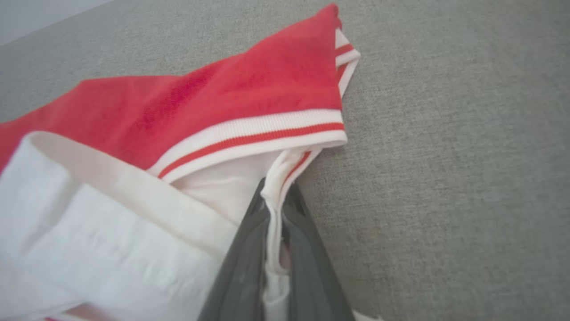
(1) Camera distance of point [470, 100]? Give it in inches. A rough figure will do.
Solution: About 4 inches.
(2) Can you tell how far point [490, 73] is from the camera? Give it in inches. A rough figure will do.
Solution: About 4 inches.
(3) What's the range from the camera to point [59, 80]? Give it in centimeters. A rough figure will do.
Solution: About 17 centimeters.
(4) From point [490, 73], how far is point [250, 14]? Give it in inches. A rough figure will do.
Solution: About 6 inches.
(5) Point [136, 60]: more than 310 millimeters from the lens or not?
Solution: No.
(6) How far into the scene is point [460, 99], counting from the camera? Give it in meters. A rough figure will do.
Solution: About 0.10 meters.
